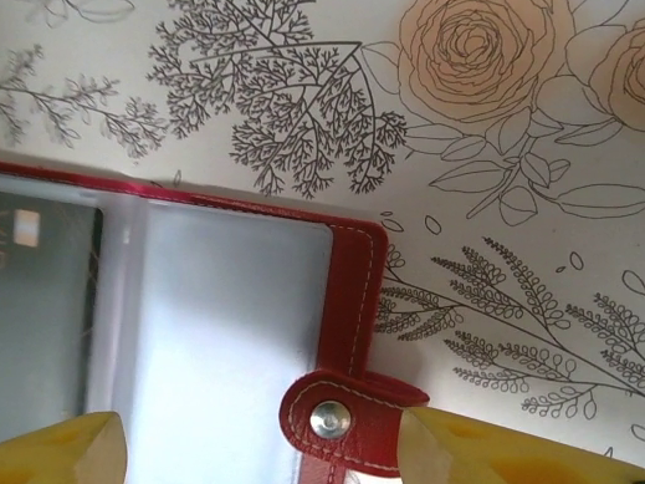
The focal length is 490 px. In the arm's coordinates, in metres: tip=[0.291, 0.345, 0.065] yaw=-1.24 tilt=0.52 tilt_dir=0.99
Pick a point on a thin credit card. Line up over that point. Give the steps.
Thin credit card: at (30, 250)
Spot straight below the gripper: (303, 380)
Gap right in the picture: about -0.089 m
Gap up in the picture: about 0.034 m
Picture right, in the arm's axes = (cos(yaw), sin(yaw)) = (cos(-1.24), sin(-1.24)) = (0.325, -0.946)
Picture up, in the arm's axes = (-sin(yaw), cos(yaw)) = (0.946, 0.325)
Move = gap right * picture right + gap up * picture up = -0.089 * (0.325, -0.946) + 0.034 * (0.946, 0.325) = (0.003, 0.095) m
Goal = tip + move = (0.291, 0.345) + (0.003, 0.095) = (0.294, 0.440) m
Distance to move = sqrt(0.003^2 + 0.095^2) = 0.095 m
Lined up before moving (within 0.02 m)? 0.095 >= 0.02, so no
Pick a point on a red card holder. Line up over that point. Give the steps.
Red card holder: at (342, 393)
Spot straight below the gripper: (303, 380)
Gap right in the picture: about 0.011 m
Gap up in the picture: about -0.003 m
Picture right, in the arm's axes = (cos(yaw), sin(yaw)) = (cos(-1.24), sin(-1.24)) = (0.325, -0.946)
Picture up, in the arm's axes = (-sin(yaw), cos(yaw)) = (0.946, 0.325)
Move = gap right * picture right + gap up * picture up = 0.011 * (0.325, -0.946) + (-0.003) * (0.946, 0.325) = (0.001, -0.011) m
Goal = tip + move = (0.291, 0.345) + (0.001, -0.011) = (0.292, 0.334) m
Distance to move = sqrt(0.001^2 + (-0.011)^2) = 0.011 m
Lined up before moving (within 0.02 m)? 0.011 < 0.02, so yes
